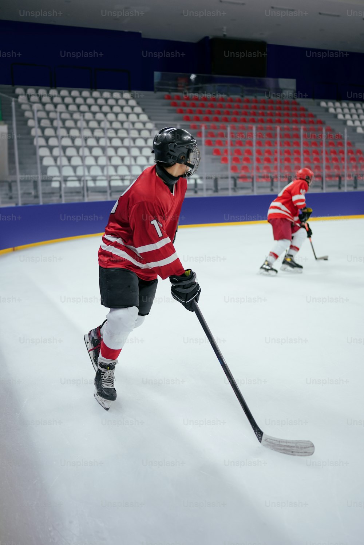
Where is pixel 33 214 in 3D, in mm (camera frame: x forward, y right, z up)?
(7371, -2328, 906)

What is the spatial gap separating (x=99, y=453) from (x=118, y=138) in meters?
9.05

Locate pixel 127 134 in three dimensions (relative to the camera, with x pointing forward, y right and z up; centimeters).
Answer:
(1030, -119, 303)

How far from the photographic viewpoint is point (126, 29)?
46.9 feet

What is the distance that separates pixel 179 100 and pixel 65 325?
11.6m

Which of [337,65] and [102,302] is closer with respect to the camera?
[102,302]

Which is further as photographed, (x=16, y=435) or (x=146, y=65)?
(x=146, y=65)

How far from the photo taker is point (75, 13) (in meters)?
12.9

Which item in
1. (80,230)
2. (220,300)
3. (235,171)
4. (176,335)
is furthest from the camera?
(235,171)

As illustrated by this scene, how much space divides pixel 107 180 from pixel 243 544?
823 centimetres

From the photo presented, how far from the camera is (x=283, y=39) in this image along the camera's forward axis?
16.3 meters

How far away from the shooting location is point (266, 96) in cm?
1424

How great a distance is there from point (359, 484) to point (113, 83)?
14.6 m

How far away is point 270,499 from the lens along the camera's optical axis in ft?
4.97

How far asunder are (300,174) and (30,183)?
4189mm

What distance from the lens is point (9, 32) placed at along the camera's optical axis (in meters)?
12.9

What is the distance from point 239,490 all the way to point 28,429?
3.09 ft

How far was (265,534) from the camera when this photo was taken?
137 cm

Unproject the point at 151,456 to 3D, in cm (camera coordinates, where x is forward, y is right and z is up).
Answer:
(177, -11, -70)

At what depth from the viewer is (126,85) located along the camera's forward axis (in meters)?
14.6

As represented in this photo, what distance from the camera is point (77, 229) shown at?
839 cm

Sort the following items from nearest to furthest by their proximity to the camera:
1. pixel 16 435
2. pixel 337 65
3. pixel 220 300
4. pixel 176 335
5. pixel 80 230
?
1. pixel 16 435
2. pixel 176 335
3. pixel 220 300
4. pixel 80 230
5. pixel 337 65
